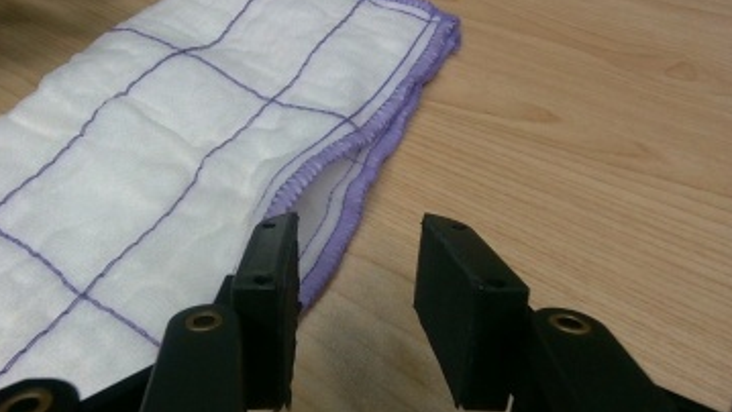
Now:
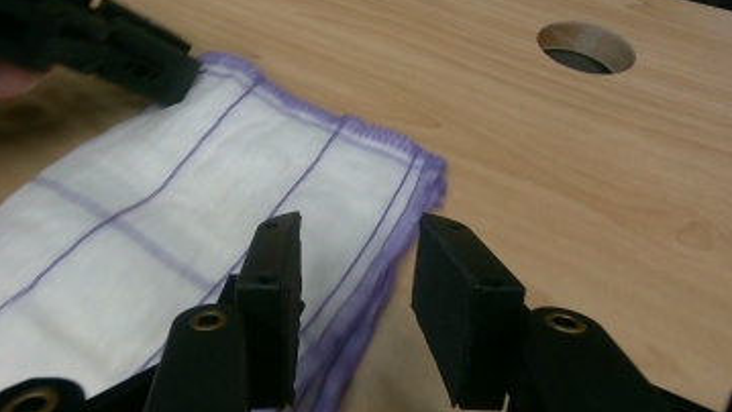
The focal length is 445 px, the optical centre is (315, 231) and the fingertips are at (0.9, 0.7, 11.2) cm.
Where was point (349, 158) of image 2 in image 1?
[376, 14]
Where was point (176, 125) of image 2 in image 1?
out of view
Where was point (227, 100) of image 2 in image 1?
out of view
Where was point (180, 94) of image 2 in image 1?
out of view
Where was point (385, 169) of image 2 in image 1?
[408, 22]
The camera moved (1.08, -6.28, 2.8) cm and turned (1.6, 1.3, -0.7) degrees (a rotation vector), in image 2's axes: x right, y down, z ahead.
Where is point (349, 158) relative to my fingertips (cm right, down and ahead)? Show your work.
Match in image 1: (376, 14)
Lens distortion: small
With the camera's turn undone = (376, 14) rotated by (-1.6, -1.3, 0.7) degrees = (368, 30)
Disparity in y = 30 - 158 = -128 px
Pixels from centre = 30 - 231 = -201 px
Depth = (focal length * move down - pixels from centre * move ahead) / disparity = (445 * (-6.28) - (-201) * 2.8) / (-128) = (-2794.6 - (-562.8)) / (-128) = -2231.8 / (-128) = 17.4 cm
Right of the camera = (x - centre x) * depth / focal length = (349 - 315) * 17.4 / 445 = 1.3 cm
Down from the camera = (y - centre y) * depth / focal length = (158 - 231) * 17.4 / 445 = -2.9 cm
Offset = (right, down, depth) - fingertips = (1.3, -2.9, 17.4) - (0.9, 0.7, 11.2) = (0.4, -3.6, 6.2) cm
Is that point where the fingertips would close? no
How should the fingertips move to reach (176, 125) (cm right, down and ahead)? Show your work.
Match in image 1: out of view, so can't triangulate
Depth by eye ~ 17.7 cm
Right of the camera = (x - centre x) * depth / focal length = (176 - 315) * 17.7 / 445 = -5.5 cm
Down from the camera = (y - centre y) * depth / focal length = (125 - 231) * 17.7 / 445 = -4.2 cm
Offset = (right, down, depth) - fingertips = (-5.5, -4.2, 17.7) - (0.9, 0.7, 11.2) = (-6.4, -4.9, 6.5) cm
Is that point where the fingertips would close? no
